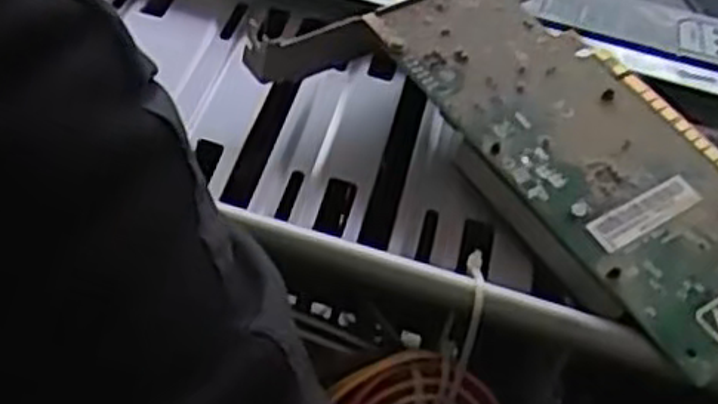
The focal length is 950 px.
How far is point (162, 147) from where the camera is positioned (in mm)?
195

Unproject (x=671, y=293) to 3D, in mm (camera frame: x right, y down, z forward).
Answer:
(82, 24, 268)

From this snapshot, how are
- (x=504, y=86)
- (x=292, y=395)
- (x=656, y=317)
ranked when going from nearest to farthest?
(x=292, y=395) → (x=656, y=317) → (x=504, y=86)

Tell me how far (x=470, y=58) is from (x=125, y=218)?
0.147 metres

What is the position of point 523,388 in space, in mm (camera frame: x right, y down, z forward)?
(46, 53, 286)

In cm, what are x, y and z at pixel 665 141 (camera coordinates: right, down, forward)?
(9.1, -1.9, 29.9)

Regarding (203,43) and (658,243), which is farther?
(203,43)

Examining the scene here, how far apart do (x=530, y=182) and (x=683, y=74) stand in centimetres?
9.2

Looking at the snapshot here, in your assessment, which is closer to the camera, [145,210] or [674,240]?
[145,210]

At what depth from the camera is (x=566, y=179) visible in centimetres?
28.5

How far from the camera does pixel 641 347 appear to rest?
0.263m

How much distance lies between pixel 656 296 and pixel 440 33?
0.104 meters

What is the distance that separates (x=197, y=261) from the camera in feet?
0.654

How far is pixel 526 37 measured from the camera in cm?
31.4

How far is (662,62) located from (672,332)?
115 millimetres

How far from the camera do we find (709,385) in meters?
0.258

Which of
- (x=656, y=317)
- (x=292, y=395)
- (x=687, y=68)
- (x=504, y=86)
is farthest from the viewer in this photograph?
(x=687, y=68)

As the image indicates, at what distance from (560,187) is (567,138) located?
1.8 cm

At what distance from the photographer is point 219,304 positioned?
0.658 feet

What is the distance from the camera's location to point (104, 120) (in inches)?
7.44

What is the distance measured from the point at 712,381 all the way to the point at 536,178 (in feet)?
0.226

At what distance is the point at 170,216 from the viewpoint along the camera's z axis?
0.637 ft

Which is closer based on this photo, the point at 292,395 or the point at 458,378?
the point at 292,395
